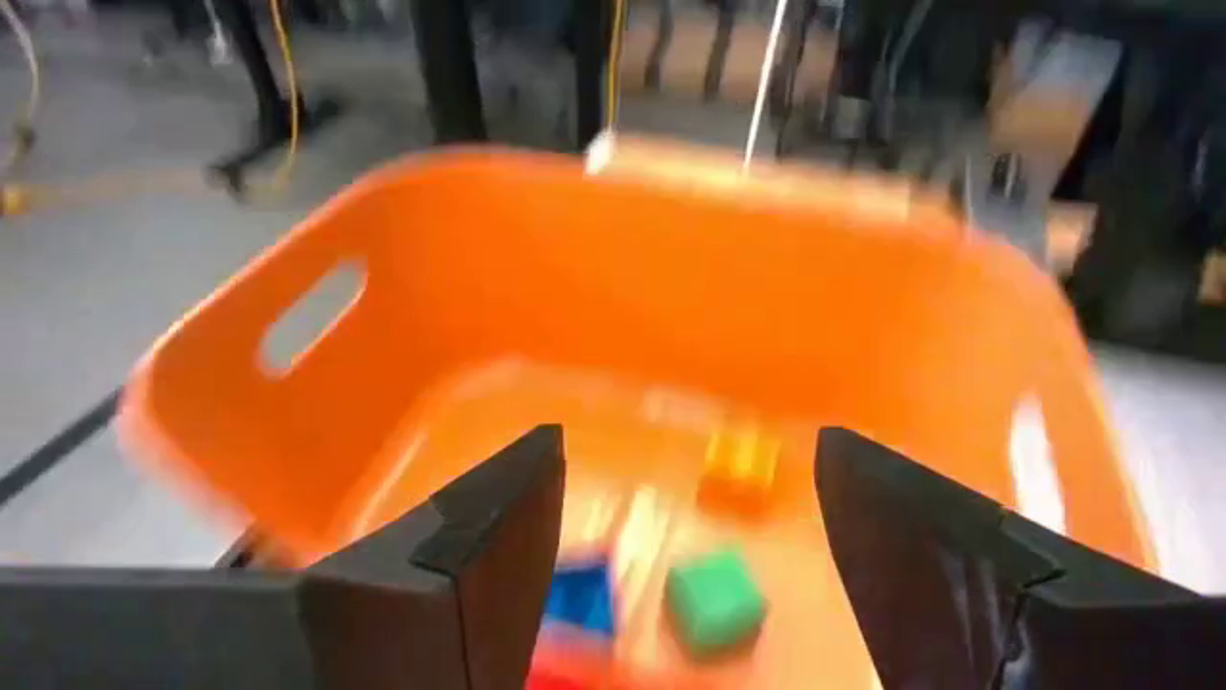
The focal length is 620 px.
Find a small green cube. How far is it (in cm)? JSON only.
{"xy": [717, 604], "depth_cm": 22.0}
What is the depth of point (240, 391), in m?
0.205
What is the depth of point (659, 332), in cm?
30.3
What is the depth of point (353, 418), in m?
0.267
